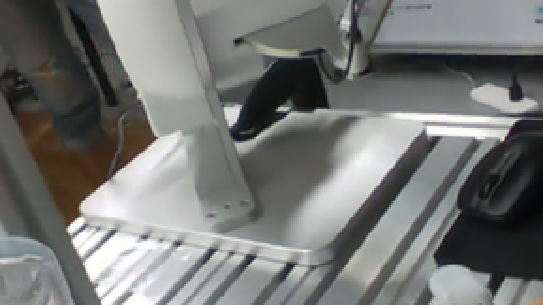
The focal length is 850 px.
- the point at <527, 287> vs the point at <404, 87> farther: the point at <404, 87>
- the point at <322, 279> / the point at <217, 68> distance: 188 mm
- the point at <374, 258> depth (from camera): 644 mm
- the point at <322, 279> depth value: 640 mm
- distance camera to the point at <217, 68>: 685 mm
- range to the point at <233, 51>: 677 mm
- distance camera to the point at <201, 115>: 706 mm
